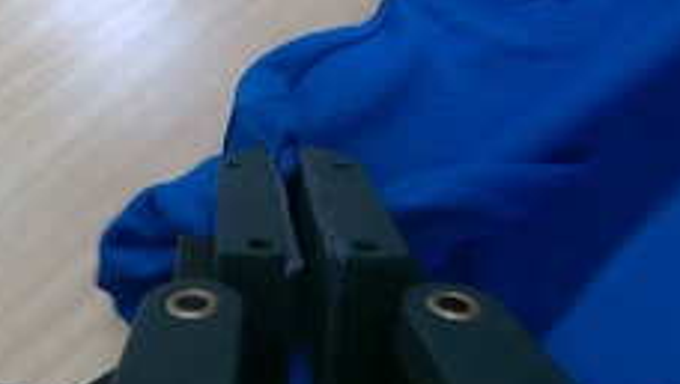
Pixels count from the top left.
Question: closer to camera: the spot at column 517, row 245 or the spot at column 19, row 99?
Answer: The spot at column 517, row 245 is closer to the camera.

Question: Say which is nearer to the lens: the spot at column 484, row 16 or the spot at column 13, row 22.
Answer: That would be the spot at column 484, row 16.

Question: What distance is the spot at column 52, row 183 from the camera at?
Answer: Estimated at 20.3 centimetres.

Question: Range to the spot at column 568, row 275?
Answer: 14.6 centimetres from the camera.

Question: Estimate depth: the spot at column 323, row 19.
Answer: Estimated at 21.6 centimetres.

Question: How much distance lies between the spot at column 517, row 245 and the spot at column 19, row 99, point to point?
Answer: About 18.3 centimetres, straight-line.

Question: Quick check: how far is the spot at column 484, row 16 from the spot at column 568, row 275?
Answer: Somewhere around 8.2 centimetres.

